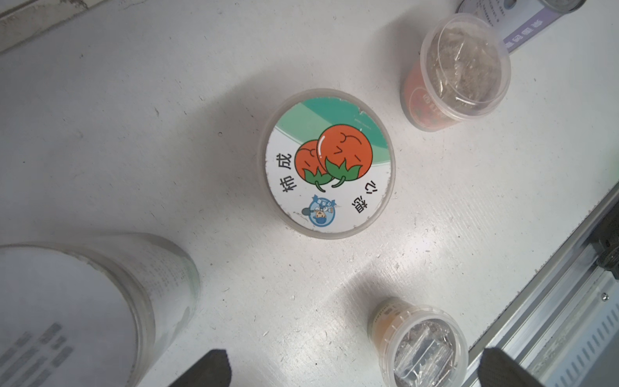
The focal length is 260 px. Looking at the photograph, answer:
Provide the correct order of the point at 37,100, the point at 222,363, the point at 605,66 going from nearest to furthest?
the point at 222,363 < the point at 37,100 < the point at 605,66

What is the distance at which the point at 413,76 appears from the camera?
221 mm

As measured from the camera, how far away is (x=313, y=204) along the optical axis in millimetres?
153

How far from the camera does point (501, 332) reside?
256mm

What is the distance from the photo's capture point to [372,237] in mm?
244

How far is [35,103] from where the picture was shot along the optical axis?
0.711 ft

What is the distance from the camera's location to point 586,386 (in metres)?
0.266

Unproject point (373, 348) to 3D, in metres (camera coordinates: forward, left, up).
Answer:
(0.237, -0.061, -0.138)

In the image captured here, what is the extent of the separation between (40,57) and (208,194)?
142 millimetres

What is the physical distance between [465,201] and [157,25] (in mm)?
316

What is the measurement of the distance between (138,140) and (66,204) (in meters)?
0.063

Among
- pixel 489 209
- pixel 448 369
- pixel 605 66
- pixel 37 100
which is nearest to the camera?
pixel 448 369

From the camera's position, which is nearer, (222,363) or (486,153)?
(222,363)

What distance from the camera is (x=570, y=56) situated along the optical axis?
0.297 meters

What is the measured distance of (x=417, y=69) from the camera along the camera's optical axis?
21.3 centimetres

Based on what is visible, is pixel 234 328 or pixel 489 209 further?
pixel 489 209

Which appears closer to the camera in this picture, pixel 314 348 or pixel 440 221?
pixel 314 348

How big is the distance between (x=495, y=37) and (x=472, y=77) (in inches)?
1.61

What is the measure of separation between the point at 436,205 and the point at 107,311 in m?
0.259

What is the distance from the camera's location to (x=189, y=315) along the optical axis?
20.6 cm

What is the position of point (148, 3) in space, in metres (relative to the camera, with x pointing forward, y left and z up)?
(0.232, 0.123, 0.139)

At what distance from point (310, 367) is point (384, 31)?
1.006 feet

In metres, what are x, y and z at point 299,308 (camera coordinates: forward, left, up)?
(0.231, 0.007, -0.096)
